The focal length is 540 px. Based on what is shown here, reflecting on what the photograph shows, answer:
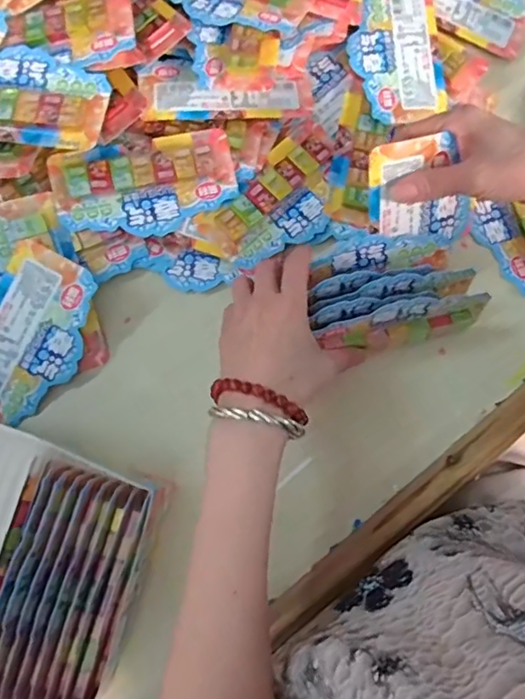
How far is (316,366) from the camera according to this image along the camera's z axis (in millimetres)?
375

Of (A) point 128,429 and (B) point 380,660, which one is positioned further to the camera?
(A) point 128,429

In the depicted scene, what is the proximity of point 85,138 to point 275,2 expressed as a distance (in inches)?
7.93

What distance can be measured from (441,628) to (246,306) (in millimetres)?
226

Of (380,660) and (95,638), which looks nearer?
(380,660)

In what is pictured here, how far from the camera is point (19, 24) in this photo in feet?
1.352

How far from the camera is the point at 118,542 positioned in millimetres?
386

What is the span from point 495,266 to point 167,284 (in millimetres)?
283

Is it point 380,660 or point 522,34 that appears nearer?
point 380,660

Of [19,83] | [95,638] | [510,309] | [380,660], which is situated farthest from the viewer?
[510,309]

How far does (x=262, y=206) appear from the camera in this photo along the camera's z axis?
0.444 m

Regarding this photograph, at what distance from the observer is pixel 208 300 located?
0.465 metres

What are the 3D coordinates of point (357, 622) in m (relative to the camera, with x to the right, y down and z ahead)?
(0.055, 0.157, 0.321)

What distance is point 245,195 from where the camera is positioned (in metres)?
0.442

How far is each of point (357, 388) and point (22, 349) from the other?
269 millimetres

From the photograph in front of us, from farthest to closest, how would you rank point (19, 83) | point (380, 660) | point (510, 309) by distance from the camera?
1. point (510, 309)
2. point (19, 83)
3. point (380, 660)

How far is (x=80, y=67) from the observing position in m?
0.406

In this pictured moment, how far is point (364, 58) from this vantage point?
0.464 m

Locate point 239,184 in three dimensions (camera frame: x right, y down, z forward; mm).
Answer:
(-19, -139, 448)

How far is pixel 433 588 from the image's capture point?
0.324 metres

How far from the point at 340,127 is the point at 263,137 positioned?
0.069 m

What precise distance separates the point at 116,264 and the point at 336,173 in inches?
8.06

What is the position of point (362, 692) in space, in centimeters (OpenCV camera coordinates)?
(4.7, 16.1, 26.4)
